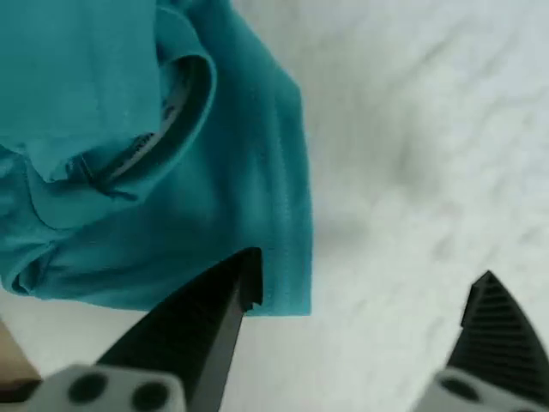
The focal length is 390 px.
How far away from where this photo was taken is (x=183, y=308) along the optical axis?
103 millimetres

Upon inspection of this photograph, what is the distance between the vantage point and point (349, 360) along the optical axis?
0.560 feet

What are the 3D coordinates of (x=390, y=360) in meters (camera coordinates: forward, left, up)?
(0.170, -0.052, -0.070)

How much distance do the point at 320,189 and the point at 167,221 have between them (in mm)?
62

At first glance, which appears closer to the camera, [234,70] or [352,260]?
[234,70]

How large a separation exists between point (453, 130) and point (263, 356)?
0.123 metres

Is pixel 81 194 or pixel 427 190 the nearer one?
pixel 81 194

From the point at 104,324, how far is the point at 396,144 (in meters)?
0.146

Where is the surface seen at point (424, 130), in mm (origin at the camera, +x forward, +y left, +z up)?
(156, -62, 28)

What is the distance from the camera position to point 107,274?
0.142 meters

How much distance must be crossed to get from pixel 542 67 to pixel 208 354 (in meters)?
0.161

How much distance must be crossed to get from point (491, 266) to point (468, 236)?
1.6 centimetres

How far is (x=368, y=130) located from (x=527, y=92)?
63 millimetres

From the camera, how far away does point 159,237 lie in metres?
0.141

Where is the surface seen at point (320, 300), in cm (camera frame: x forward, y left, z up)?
(16.7, -2.2, -4.3)

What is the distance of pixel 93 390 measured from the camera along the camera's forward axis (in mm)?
72

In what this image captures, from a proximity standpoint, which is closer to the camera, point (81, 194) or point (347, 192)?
point (81, 194)

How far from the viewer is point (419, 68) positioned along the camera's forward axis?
153mm

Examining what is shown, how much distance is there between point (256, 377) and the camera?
6.73 inches

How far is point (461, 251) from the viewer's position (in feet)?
0.530

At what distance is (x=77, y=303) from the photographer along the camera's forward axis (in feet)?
0.549
